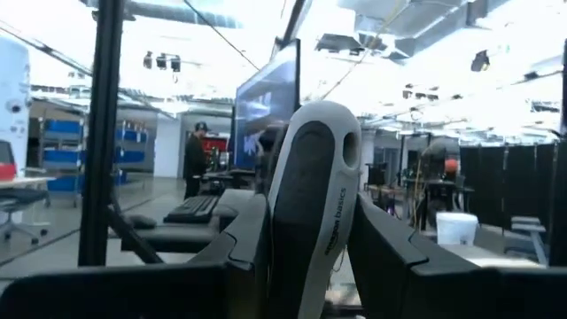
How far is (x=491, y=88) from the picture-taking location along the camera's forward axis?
4.397 meters

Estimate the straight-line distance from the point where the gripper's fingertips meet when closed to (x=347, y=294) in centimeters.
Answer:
70.8

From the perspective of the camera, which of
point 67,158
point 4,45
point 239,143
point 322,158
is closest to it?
point 322,158

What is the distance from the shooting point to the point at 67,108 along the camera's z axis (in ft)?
14.990

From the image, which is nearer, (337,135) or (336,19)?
(337,135)

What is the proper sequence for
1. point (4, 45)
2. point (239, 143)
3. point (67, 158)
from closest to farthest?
point (239, 143), point (4, 45), point (67, 158)

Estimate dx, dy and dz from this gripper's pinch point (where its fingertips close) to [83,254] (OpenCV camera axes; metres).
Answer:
(-0.376, 0.150, 0.399)

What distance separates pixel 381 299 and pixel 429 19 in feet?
13.802

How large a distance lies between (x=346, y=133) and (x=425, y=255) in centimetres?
3.9

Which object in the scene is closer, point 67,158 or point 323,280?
point 323,280

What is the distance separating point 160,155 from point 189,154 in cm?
158.3

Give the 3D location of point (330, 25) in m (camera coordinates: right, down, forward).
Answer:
(0.515, -1.635, 3.437)

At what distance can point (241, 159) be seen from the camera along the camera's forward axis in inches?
52.34

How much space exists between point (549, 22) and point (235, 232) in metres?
4.400

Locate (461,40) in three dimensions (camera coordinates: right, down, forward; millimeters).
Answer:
(2158, -1495, 3516)

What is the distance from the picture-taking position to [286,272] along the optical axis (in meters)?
0.083

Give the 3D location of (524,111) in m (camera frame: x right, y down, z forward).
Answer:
(3.615, -0.754, 4.304)

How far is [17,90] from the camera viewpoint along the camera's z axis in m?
3.285

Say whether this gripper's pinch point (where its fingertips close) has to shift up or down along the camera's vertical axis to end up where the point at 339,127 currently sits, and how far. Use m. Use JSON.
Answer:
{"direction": "up", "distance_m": 0.028}

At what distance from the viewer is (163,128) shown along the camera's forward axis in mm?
4888

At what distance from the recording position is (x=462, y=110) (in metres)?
4.645

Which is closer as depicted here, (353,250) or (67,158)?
(353,250)

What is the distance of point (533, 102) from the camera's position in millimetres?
4248

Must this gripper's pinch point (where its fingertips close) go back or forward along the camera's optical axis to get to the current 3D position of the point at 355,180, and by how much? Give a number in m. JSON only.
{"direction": "back", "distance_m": 0.024}

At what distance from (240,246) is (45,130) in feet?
18.768

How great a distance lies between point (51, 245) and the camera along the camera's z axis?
311.4 cm

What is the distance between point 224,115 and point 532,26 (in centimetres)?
428.9
